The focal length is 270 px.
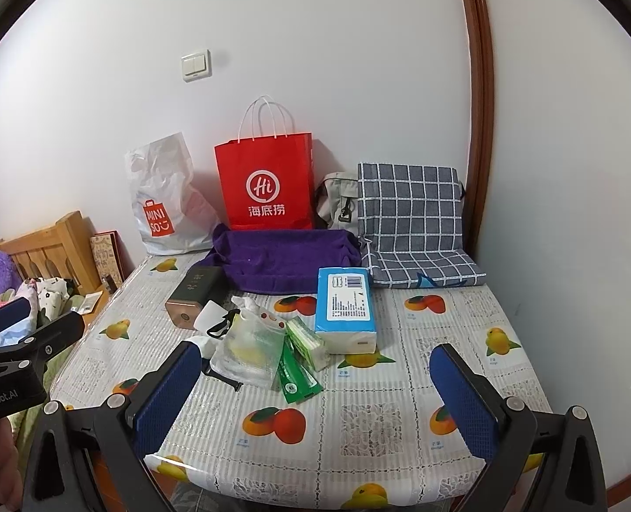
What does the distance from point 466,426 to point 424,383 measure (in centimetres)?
31.6

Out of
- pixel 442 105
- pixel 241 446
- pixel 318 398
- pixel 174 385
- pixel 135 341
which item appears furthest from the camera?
pixel 442 105

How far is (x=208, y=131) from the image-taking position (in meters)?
0.688

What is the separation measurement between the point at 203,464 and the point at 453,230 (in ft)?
2.280

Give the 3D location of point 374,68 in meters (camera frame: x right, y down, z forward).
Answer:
(0.159, -0.512, 0.591)

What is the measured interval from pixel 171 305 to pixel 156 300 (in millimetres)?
143

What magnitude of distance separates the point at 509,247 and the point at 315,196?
21.84 inches

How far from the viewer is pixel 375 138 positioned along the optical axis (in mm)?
695

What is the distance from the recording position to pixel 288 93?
2.090ft

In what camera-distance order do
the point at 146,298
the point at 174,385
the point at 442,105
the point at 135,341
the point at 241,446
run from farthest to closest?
the point at 442,105, the point at 146,298, the point at 135,341, the point at 241,446, the point at 174,385

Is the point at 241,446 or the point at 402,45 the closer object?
the point at 241,446

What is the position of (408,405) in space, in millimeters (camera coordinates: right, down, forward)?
(126, 203, 310)

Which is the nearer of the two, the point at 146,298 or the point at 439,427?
the point at 439,427

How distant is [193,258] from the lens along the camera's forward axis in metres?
0.669

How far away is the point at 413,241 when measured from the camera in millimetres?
624

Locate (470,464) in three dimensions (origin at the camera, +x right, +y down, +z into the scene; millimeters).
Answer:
(194, 256, 216)

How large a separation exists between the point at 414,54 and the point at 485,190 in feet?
1.487

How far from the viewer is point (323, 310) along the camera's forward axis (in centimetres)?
40.8

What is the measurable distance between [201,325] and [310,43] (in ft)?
2.377

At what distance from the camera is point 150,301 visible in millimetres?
527

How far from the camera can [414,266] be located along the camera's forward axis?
0.560 meters

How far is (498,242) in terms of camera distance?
0.645 meters

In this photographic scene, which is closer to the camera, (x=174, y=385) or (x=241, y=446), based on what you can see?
(x=174, y=385)
